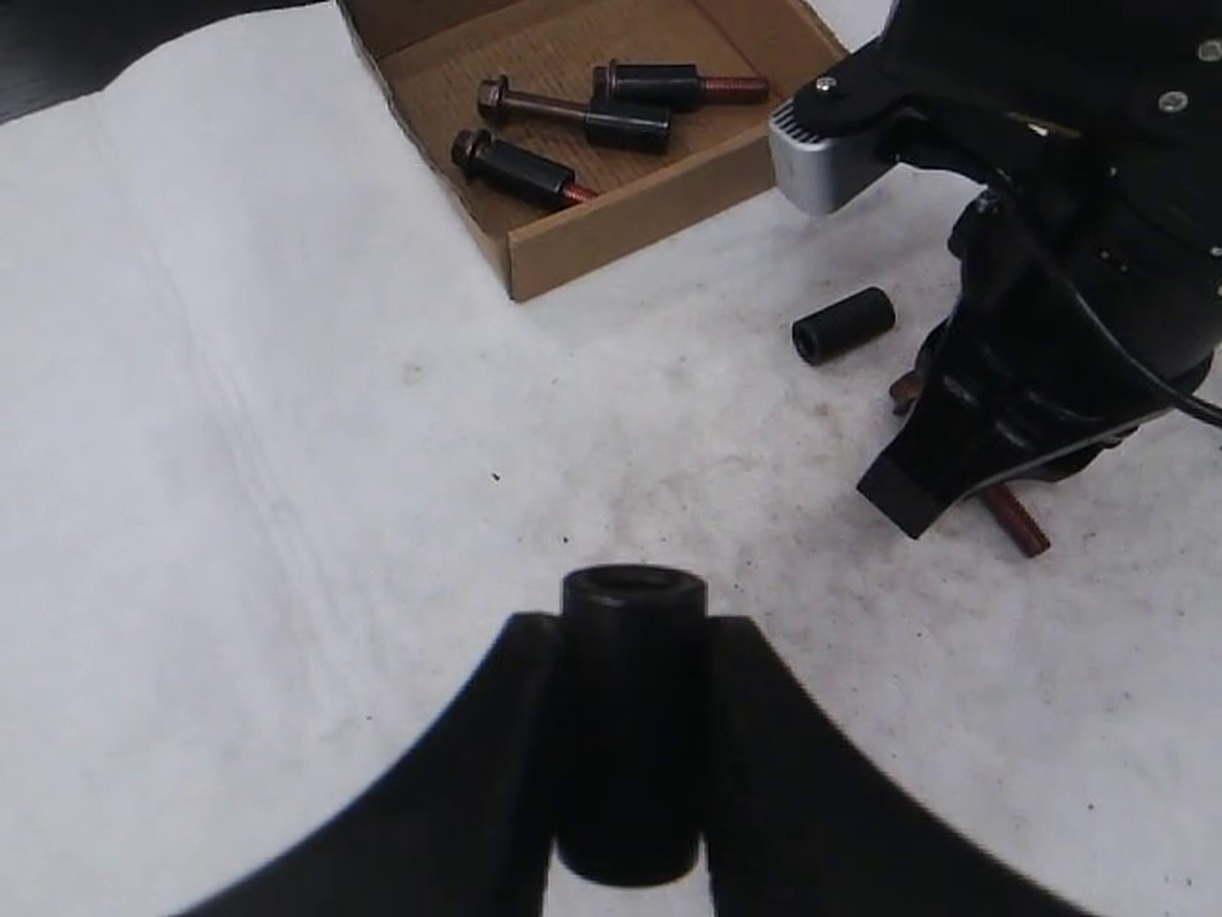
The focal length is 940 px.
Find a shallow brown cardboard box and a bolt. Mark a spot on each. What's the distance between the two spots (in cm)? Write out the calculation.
Shallow brown cardboard box: pixel (434, 48), depth: about 41.7 cm
Bolt: pixel (621, 125), depth: about 38.0 cm
Difference in the image plane: about 9.3 cm
Depth difference = 41.7 - 38.0 = 3.7 cm
Straight-line distance = sqrt(difference in the image plane^2 + depth difference^2) = sqrt(9.3^2 + 3.7^2) = 10.0 cm
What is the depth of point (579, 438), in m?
0.334
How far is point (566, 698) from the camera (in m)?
0.106
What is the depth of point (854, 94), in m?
0.238
